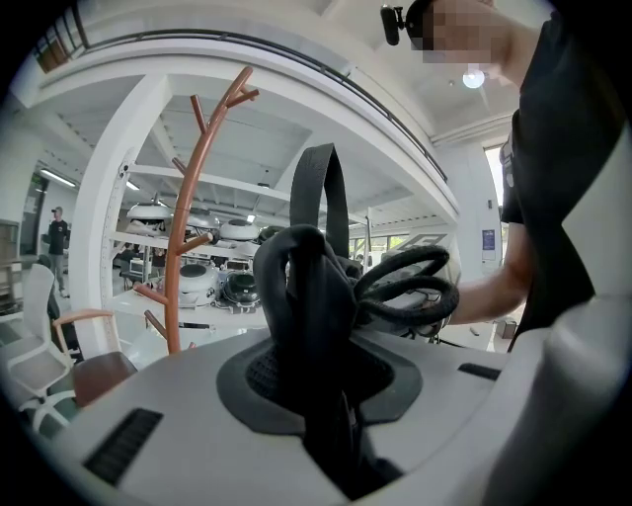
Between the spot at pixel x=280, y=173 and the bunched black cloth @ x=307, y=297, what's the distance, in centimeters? 288.9cm
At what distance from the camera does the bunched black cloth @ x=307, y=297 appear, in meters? 0.085m
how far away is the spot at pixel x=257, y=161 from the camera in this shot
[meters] 2.163m
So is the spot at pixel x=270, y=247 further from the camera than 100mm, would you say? no
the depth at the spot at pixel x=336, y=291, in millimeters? 85mm
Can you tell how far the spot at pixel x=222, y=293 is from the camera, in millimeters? 1073mm
